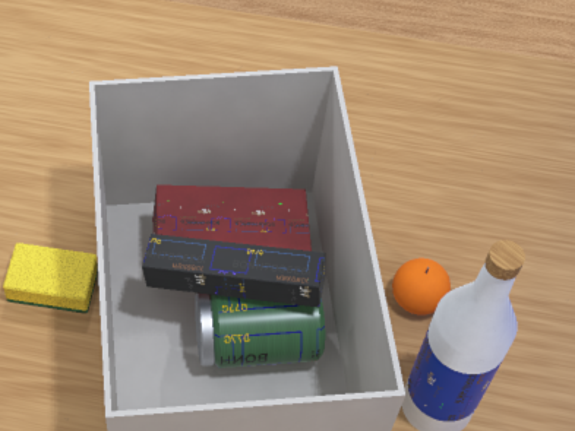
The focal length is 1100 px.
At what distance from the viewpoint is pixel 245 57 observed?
1.47 meters

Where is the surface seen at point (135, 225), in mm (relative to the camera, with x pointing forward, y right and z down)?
(1297, -180, 12)

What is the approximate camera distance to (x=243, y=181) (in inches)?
51.53

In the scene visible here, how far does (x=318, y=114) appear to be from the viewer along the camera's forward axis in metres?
1.23

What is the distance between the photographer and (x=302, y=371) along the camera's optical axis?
1.21 metres

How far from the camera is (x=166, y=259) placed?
1.13 meters

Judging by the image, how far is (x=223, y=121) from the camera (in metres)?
1.21

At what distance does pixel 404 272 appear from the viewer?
1234 mm

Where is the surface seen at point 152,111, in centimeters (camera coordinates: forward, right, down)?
(118.1, -14.4, -11.2)

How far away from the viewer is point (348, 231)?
113.6cm

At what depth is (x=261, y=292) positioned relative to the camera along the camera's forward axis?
1.13 meters

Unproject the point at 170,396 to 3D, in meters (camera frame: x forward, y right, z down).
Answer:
(1.175, -0.126, 0.196)
